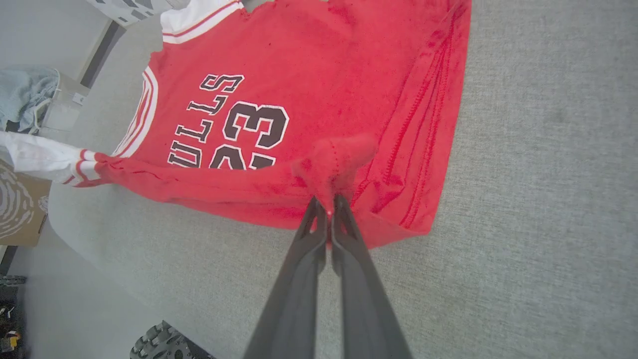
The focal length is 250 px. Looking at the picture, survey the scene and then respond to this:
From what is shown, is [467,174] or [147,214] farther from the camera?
[147,214]

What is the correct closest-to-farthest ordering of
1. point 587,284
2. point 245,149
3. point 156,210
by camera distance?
point 587,284 → point 245,149 → point 156,210

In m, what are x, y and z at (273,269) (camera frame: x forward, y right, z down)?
(0.209, -0.040, 0.078)

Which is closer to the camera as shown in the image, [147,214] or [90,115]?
[147,214]

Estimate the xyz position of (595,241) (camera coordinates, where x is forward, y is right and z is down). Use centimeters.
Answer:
(12.9, 15.0, 3.5)

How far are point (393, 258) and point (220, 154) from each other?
198mm

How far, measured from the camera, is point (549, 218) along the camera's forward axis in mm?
140

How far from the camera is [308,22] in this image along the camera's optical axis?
255 millimetres

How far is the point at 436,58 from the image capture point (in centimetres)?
18.9

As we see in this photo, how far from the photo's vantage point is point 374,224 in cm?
16.1

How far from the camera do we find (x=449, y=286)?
0.501 ft

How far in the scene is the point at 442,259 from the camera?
158mm

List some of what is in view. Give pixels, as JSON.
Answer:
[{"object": "treaded wheel", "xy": [159, 341]}]

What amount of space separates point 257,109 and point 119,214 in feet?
0.839

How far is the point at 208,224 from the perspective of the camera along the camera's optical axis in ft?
0.825

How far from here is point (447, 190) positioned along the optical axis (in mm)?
166

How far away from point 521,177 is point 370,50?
0.152 m

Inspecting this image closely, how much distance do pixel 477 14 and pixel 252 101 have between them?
21.5 cm
